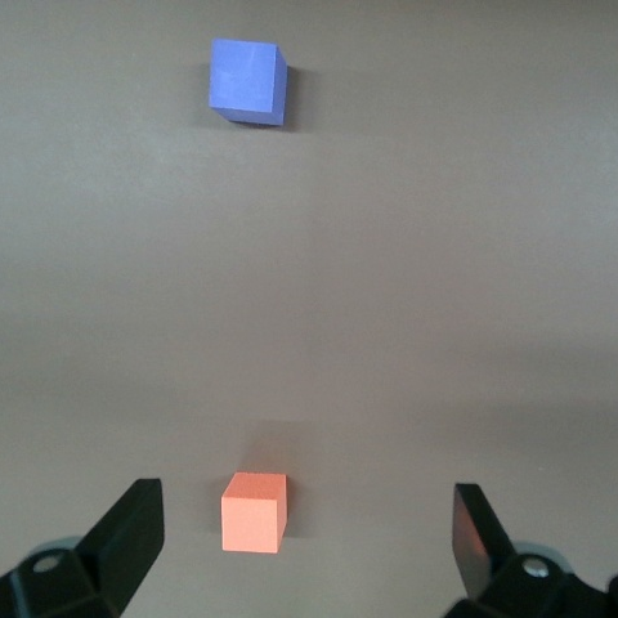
best vertical move in the frame to get away from the purple block @ x=246, y=80: down
Best lateral move for the gripper to line up with the orange block @ x=254, y=510: left.
Toward the purple block @ x=246, y=80, the orange block @ x=254, y=510 must move in the image in this vertical direction: up.
